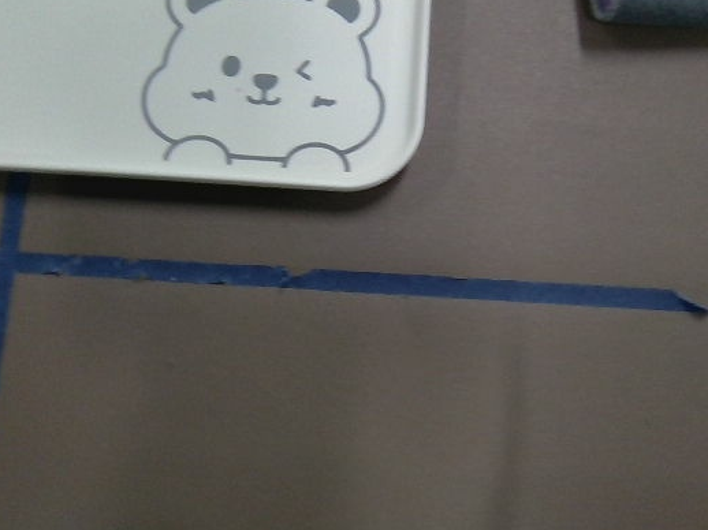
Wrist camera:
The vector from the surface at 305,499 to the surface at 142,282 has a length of 12cm.
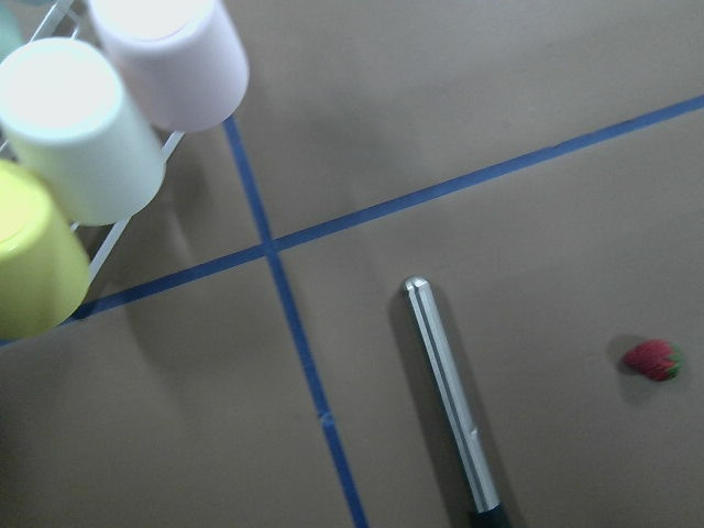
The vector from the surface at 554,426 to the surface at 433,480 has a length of 10cm.
